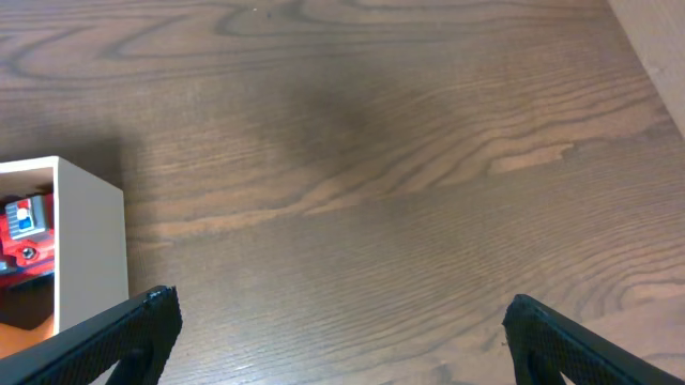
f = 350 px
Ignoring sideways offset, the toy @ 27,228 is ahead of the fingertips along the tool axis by 0.159 m.
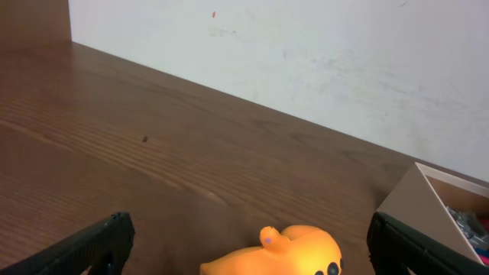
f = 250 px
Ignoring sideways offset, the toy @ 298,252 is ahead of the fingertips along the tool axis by 0.075 m.
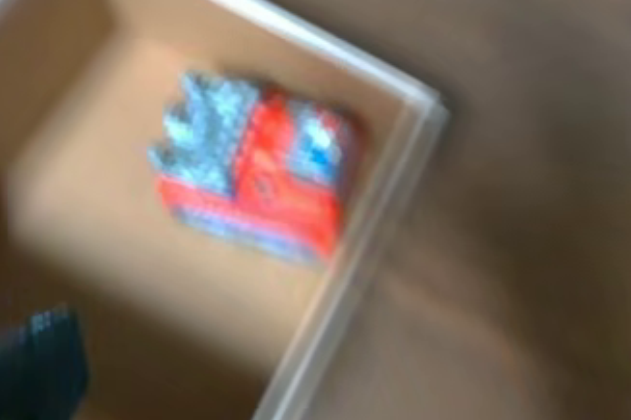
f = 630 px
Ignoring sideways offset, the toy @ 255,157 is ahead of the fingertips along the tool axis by 0.183 m.
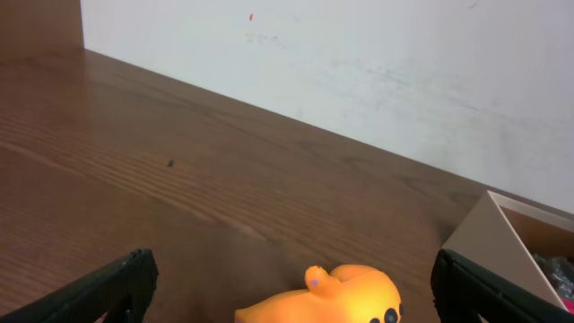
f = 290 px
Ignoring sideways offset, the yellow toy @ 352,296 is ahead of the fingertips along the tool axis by 0.076 m.
